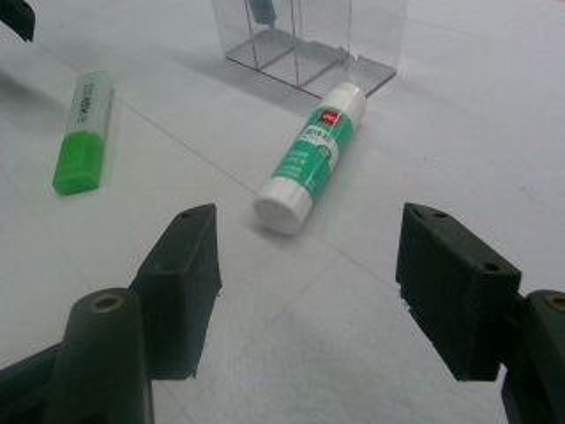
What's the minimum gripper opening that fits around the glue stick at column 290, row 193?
2.3cm
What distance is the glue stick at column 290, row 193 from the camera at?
17.3cm
